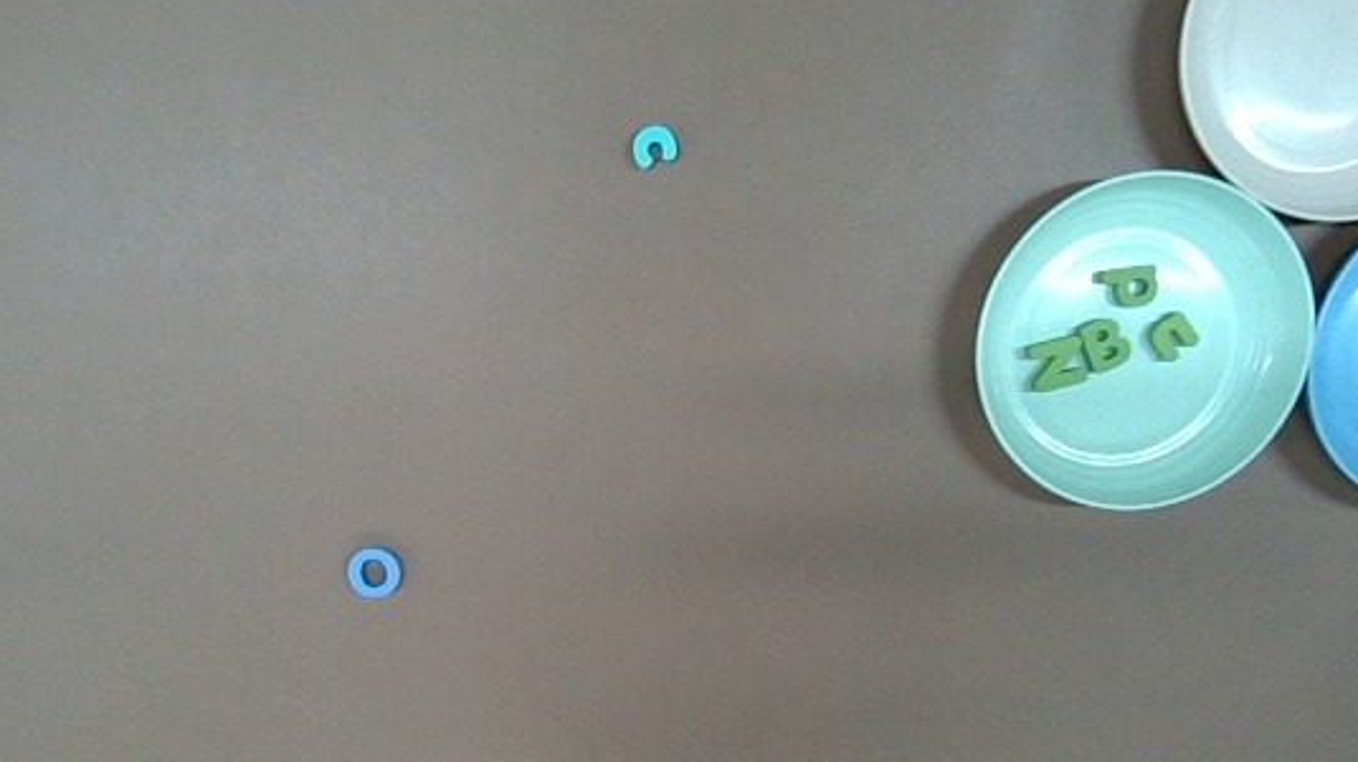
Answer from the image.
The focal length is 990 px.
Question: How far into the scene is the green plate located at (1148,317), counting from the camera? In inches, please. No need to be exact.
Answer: 23 in or so.

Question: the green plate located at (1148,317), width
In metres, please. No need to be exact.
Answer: Close to 0.20 m.

